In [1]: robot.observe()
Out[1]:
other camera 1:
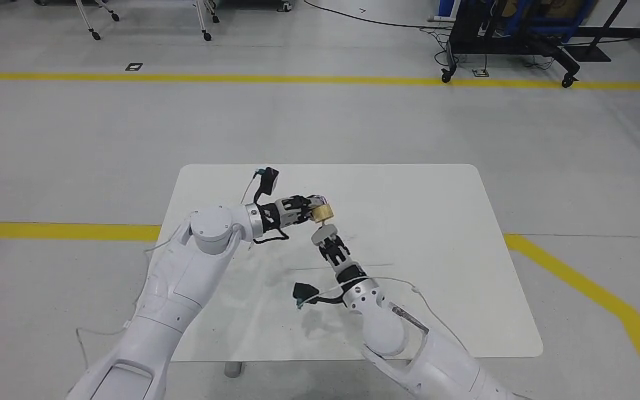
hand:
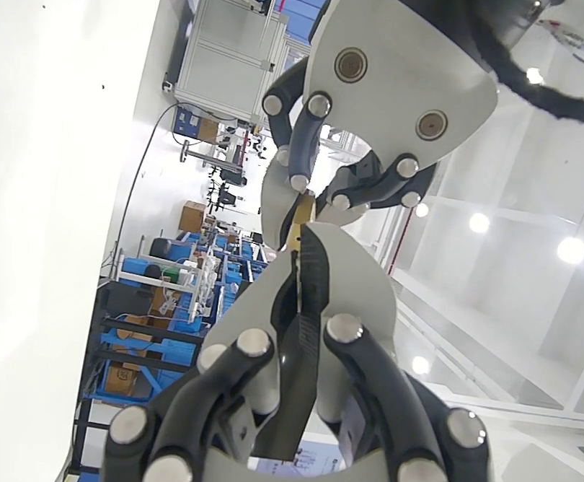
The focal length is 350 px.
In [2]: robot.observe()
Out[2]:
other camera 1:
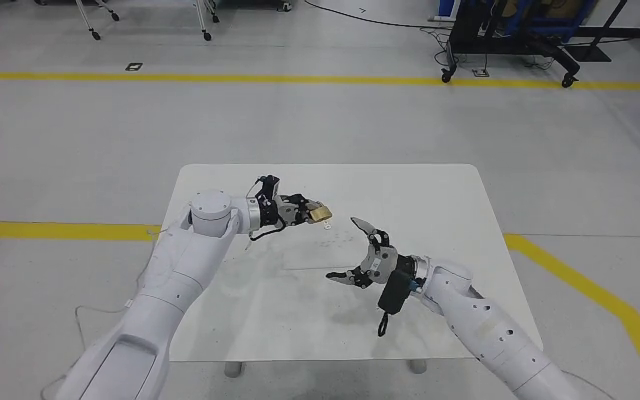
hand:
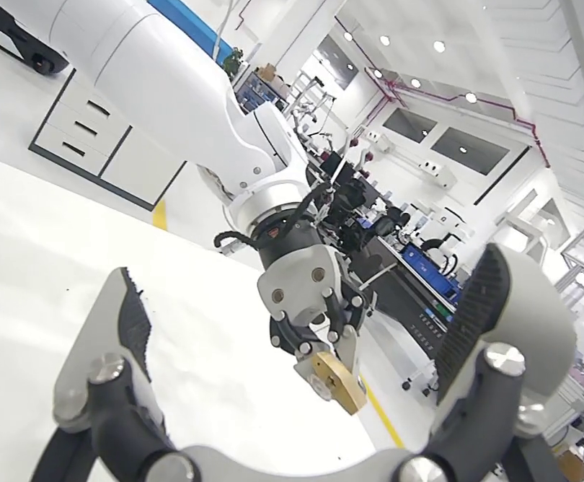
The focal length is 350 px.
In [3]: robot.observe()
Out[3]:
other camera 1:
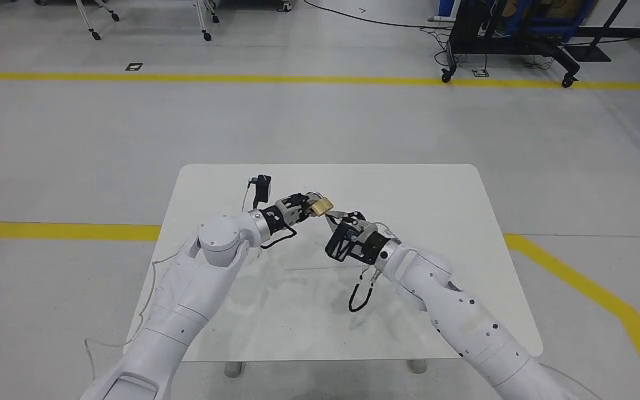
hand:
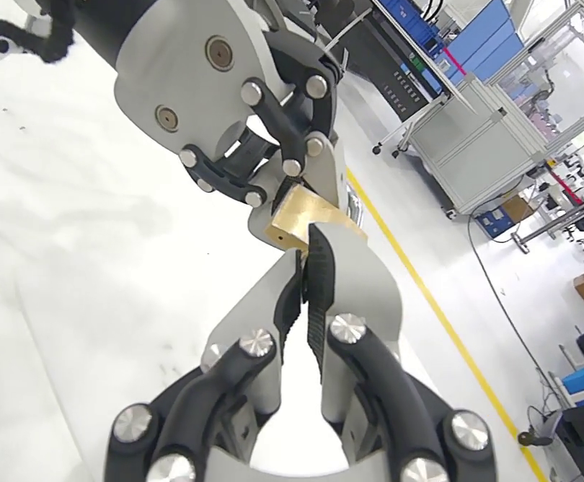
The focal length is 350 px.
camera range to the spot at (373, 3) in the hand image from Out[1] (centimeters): 12
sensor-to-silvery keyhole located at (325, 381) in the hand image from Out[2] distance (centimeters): 23
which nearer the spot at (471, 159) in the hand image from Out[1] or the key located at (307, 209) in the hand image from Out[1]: key located at (307, 209) in the hand image from Out[1]
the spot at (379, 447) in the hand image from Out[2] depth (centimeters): 180
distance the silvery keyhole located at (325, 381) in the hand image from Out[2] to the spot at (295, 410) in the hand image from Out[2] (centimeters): 27
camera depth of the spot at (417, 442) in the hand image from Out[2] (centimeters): 209
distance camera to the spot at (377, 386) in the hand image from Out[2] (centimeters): 240
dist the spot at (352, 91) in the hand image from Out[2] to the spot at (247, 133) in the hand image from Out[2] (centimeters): 625
